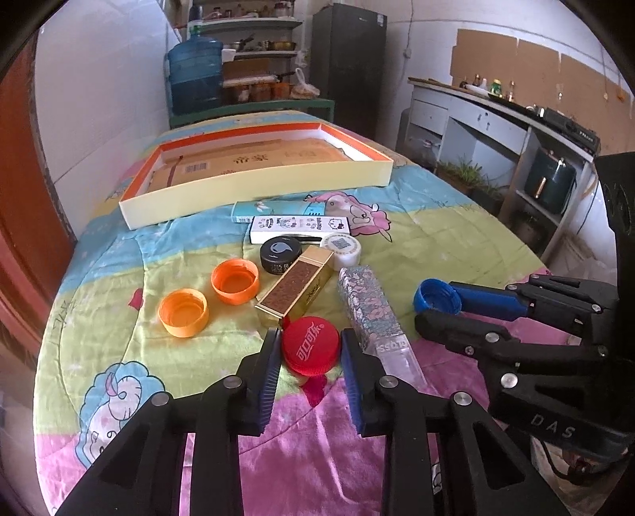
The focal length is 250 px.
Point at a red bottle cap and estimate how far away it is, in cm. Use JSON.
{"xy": [309, 341], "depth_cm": 11.4}
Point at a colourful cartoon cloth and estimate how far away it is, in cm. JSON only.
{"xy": [316, 438], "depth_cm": 9.2}
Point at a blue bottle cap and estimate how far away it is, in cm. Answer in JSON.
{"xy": [435, 294], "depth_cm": 14.4}
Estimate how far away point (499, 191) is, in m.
0.985
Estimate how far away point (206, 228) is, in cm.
19.6
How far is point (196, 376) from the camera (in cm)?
10.9
